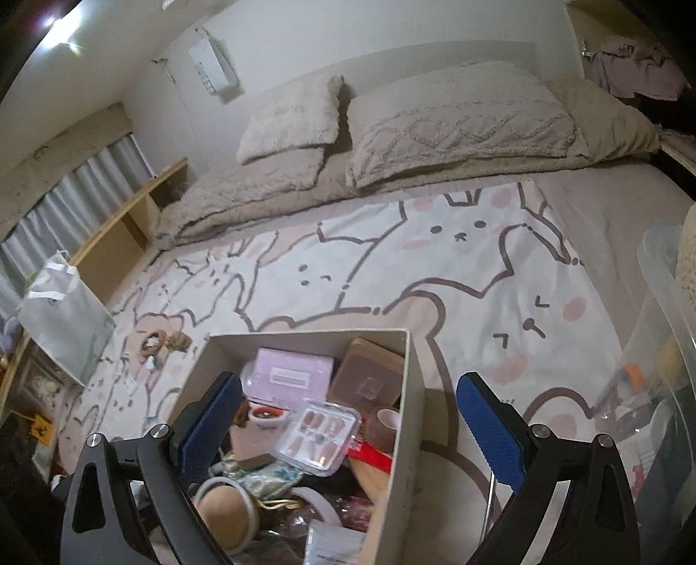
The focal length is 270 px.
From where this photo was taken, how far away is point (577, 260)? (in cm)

Roughly 29.7 cm.

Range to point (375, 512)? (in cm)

Roughly 16.6 cm from the viewpoint.

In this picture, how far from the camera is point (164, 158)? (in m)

Point (164, 158) sits about 1.120 m away.

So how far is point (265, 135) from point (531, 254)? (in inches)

About 34.4 in apart.

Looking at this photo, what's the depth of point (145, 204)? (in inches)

37.2 in, roughly.

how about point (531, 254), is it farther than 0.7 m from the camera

no

